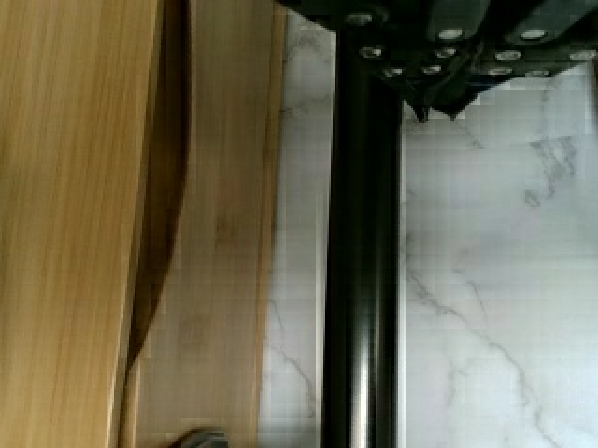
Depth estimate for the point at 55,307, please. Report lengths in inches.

Roughly 5.3 inches from the viewpoint.

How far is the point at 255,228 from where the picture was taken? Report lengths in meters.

Close to 0.220 meters.

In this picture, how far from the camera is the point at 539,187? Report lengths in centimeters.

The camera is 23.0 centimeters from the point at 539,187.

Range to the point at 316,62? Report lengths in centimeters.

24.8 centimeters.

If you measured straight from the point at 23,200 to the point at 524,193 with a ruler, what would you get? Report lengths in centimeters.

About 18.1 centimeters, straight-line.

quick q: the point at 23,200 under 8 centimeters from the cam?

No

